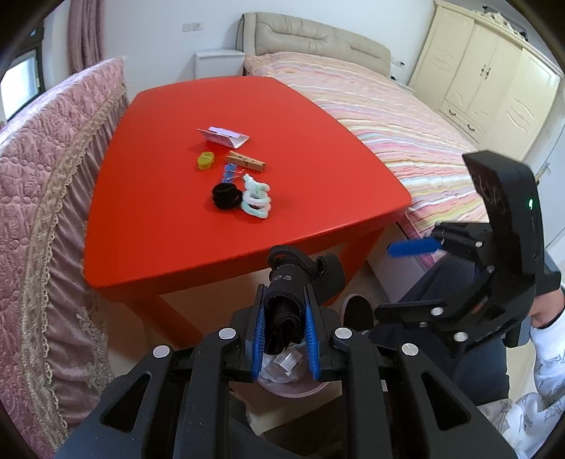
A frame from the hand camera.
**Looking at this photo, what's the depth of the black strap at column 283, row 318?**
10.0 cm

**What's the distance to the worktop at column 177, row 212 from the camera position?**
24.1 cm

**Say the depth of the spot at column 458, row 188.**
58.0 cm

